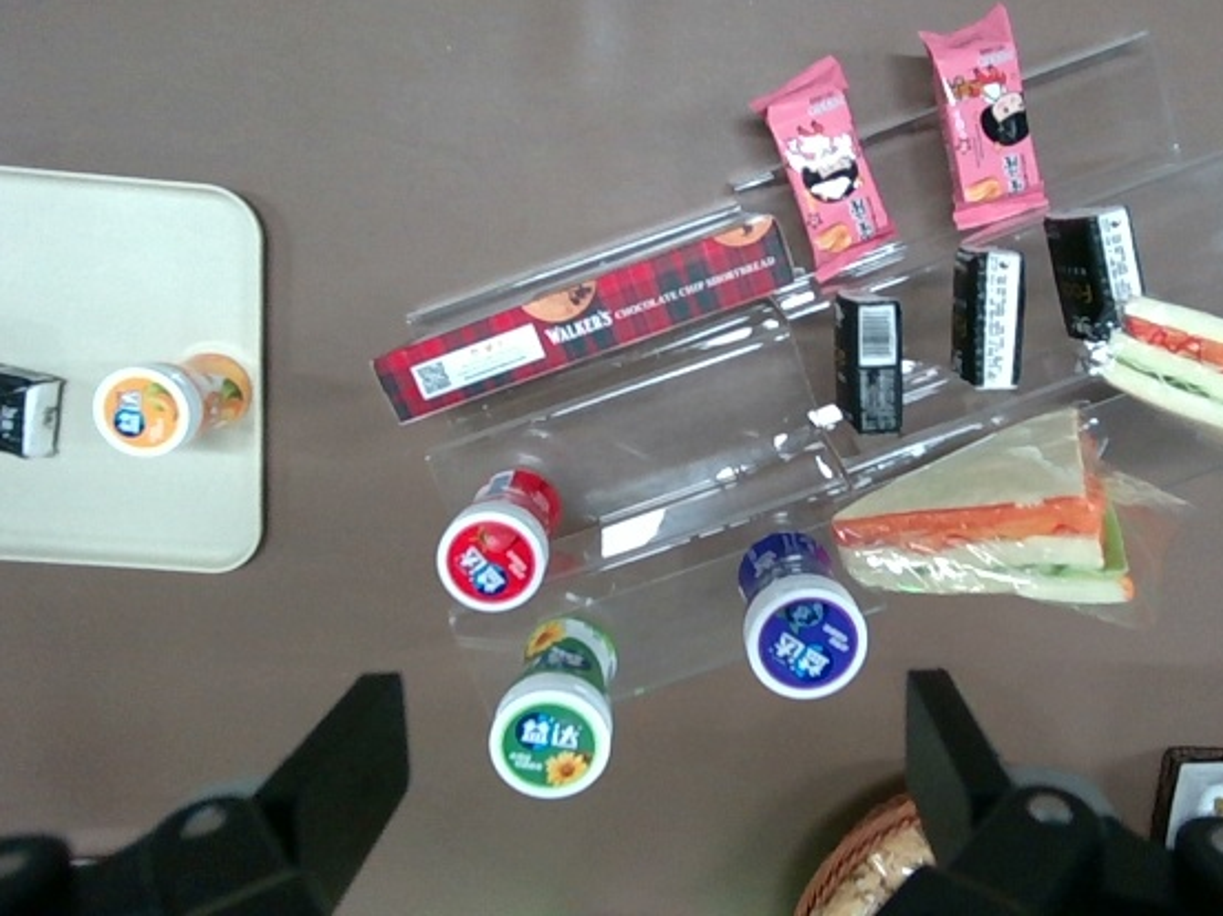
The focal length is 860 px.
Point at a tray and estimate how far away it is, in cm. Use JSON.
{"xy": [120, 268], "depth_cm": 56.1}
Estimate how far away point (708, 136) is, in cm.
56.8
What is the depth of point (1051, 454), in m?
0.41
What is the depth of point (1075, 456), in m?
0.40
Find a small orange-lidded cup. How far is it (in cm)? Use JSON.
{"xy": [155, 408], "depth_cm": 49.6}
